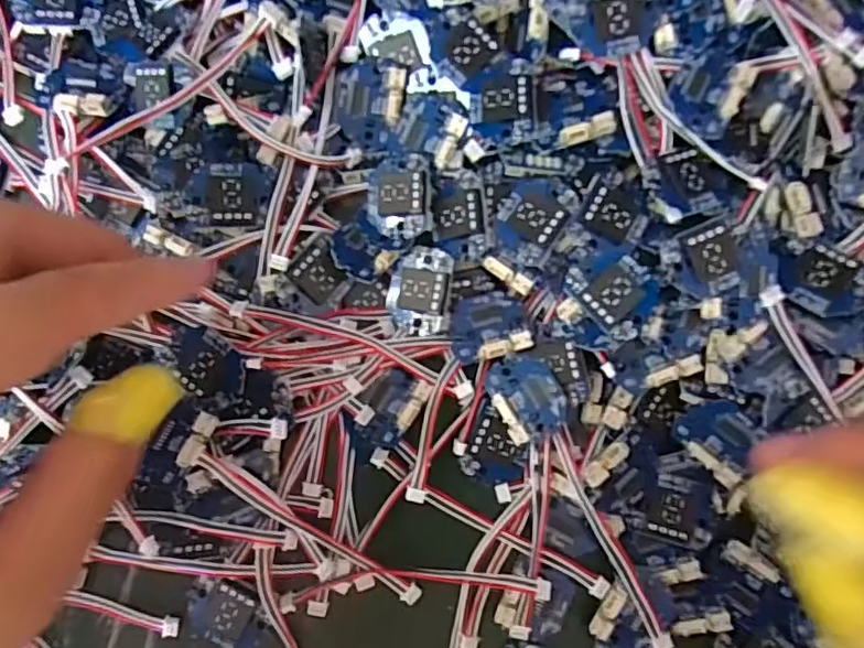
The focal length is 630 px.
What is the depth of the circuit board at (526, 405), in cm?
21.3
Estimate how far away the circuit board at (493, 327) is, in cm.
21.8
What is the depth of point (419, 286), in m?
0.212
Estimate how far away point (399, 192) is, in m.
0.212
